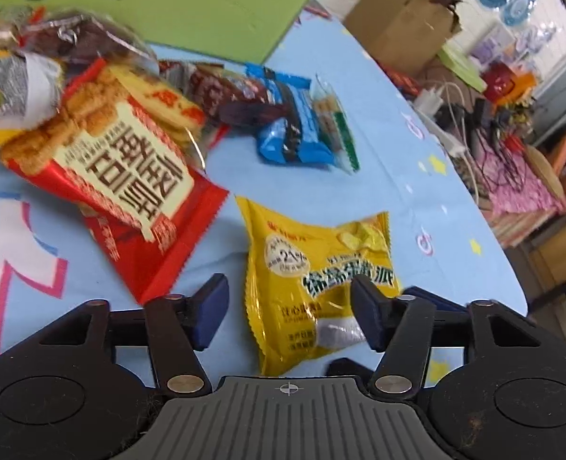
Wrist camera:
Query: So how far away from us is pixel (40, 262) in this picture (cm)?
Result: roughly 13.2 centimeters
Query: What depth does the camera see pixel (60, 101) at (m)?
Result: roughly 0.140 meters
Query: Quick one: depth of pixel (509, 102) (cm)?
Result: roughly 146.1 centimeters
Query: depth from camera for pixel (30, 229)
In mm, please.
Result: roughly 135 millimeters
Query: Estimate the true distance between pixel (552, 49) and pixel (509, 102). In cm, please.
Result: roughly 50.4 centimeters
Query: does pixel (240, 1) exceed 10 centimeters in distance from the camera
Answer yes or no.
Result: yes
